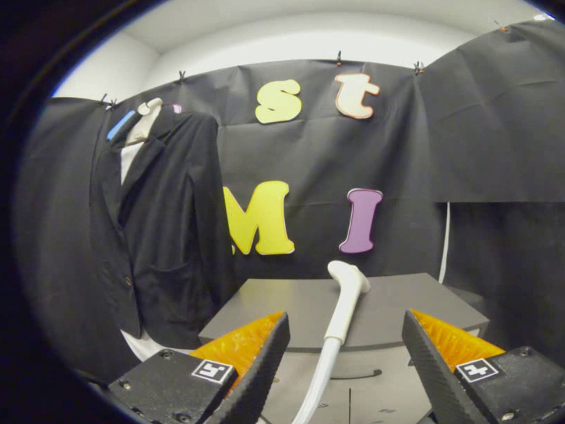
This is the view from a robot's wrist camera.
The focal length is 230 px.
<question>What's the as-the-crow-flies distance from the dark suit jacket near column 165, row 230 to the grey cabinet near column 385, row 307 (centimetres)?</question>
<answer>48.8 cm</answer>
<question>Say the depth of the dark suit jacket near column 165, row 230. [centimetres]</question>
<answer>43.6 cm</answer>
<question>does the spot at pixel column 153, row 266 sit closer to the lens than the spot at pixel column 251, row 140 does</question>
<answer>Yes</answer>
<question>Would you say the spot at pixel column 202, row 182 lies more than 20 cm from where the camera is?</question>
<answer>Yes</answer>
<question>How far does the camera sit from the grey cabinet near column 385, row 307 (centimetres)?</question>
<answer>38.9 cm</answer>
